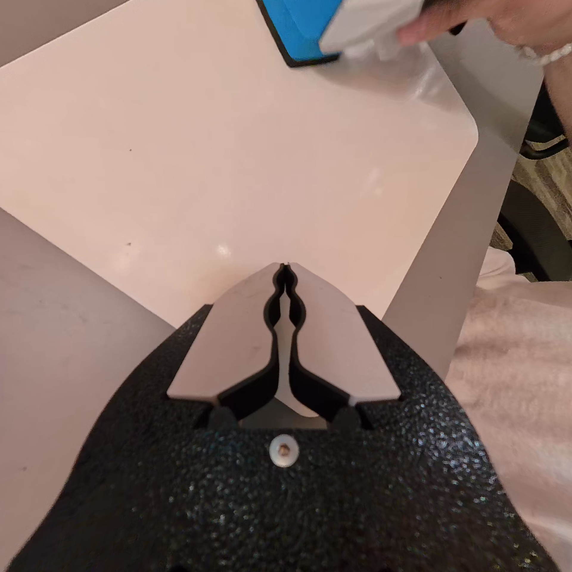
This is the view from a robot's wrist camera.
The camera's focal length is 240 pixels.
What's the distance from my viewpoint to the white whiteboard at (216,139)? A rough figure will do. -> 14cm
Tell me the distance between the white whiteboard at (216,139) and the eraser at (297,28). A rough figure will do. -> 8cm
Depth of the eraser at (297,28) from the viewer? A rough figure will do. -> 14cm
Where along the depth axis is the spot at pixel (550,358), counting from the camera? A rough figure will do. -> 20cm
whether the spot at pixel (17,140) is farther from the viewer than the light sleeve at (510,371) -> nope
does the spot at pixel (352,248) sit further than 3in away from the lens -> yep
